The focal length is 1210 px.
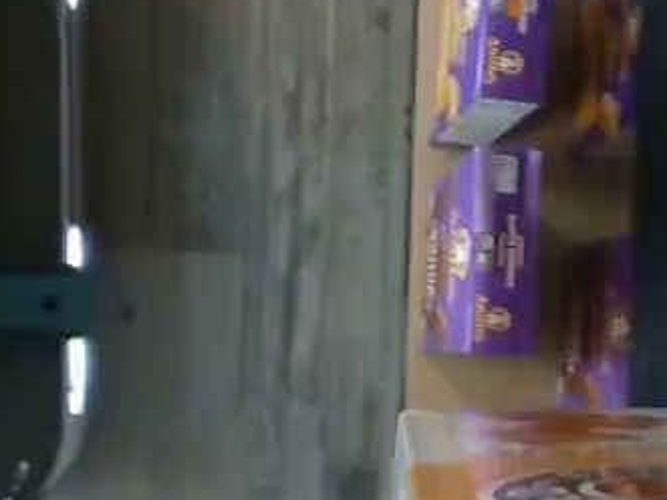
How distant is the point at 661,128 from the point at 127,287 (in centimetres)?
72.7

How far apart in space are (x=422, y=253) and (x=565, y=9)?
0.24 meters

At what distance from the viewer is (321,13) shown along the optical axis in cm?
109.5

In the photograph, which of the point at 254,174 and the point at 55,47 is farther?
the point at 254,174

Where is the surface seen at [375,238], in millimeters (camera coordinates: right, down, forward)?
(37, -10, 1083)

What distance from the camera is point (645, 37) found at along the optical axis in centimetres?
41.7

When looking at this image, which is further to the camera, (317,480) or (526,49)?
(317,480)

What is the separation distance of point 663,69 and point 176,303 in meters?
0.72

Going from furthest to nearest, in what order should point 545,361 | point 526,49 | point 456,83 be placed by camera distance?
point 545,361, point 456,83, point 526,49

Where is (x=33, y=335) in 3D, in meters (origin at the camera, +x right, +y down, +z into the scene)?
(-0.168, 0.049, 0.703)

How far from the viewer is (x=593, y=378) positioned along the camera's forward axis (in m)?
0.90

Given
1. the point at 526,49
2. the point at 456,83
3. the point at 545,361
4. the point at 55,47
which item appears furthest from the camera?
the point at 545,361

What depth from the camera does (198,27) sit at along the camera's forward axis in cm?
108.6

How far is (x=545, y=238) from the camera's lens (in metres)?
1.02

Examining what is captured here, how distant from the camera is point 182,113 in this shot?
3.538 ft

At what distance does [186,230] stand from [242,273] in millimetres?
60

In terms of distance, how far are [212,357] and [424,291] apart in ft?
0.66

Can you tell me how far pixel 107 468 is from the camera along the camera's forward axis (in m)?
1.05

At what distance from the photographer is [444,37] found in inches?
38.22

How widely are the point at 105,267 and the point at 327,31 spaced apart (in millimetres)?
282

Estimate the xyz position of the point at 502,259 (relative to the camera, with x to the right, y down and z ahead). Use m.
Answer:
(0.113, 0.006, 0.809)

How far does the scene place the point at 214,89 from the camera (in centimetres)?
108.3
